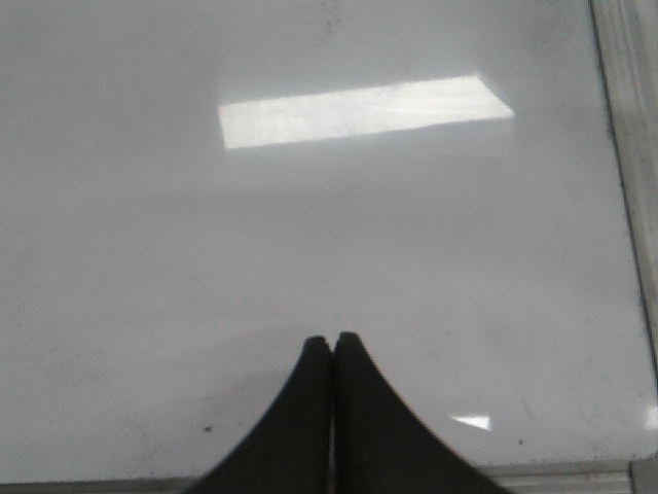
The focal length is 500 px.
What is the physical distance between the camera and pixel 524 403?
0.141 m

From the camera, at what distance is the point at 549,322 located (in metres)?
0.144

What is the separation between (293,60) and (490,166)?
0.071 meters

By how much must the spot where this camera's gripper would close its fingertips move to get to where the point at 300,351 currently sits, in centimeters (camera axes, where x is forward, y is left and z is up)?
(3.2, 1.0, -0.2)

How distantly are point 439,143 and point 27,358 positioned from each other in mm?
139

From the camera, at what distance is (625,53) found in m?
0.157

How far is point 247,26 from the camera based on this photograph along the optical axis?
6.52 inches

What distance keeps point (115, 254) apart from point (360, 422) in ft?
0.348

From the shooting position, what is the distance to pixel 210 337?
0.149 metres

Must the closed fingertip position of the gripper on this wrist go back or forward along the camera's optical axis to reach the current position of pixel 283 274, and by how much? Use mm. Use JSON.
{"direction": "forward", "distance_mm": 34}

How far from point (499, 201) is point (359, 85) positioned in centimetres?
5.6

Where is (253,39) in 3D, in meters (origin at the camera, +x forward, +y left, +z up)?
(0.165, 0.026, 0.064)

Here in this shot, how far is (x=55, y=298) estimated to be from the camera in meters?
0.152

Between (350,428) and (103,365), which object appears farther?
(103,365)

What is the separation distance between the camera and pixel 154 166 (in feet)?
0.520

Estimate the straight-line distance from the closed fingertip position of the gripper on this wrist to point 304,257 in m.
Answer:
0.044

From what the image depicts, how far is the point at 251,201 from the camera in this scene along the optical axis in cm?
15.6

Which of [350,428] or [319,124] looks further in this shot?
[319,124]

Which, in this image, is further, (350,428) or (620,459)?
(620,459)

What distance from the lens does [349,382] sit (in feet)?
0.296

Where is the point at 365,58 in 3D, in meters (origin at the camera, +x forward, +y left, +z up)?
(0.162, -0.010, 0.057)

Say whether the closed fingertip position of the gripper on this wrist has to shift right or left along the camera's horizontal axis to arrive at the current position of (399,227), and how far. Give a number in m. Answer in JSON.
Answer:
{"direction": "right", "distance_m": 0.019}

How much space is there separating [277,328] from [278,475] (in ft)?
0.279

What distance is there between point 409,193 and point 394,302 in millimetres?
33

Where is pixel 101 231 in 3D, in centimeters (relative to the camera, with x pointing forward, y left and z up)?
(15.5, 7.1, 0.2)
